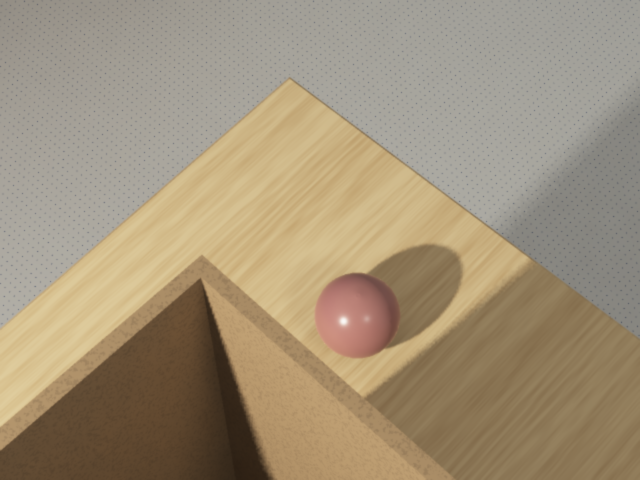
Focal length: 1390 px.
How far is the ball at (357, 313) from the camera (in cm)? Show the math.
Real span ≈ 3.8 cm
Opposite edges: (357, 273), (357, 357)
Span in the image = 357 - 273 = 84 px
Depth = focal length × real span / span in the image = 1390 × 3.8 / 84 = 62.9 cm
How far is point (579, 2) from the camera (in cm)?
180.8
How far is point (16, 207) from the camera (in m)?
1.66
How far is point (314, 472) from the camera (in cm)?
47.8
